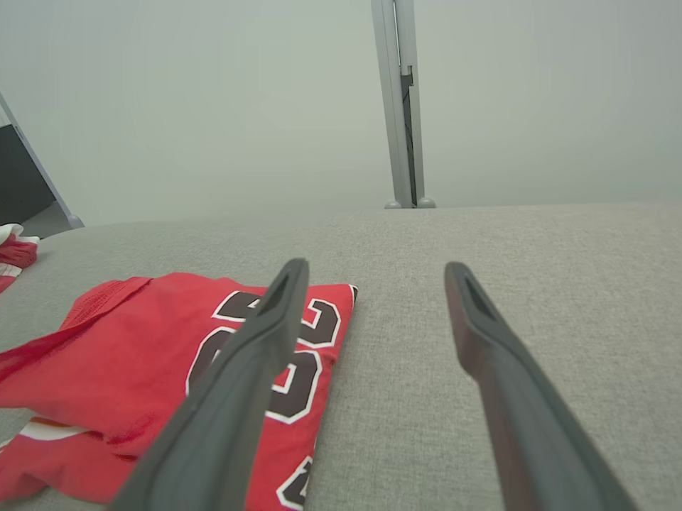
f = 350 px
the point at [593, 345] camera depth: 20.3 centimetres.
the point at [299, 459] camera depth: 17.3 centimetres.
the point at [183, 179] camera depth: 88.2 centimetres.
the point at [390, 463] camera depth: 17.6 centimetres.
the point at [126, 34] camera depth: 71.8 centimetres.
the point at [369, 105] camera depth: 64.5 centimetres.
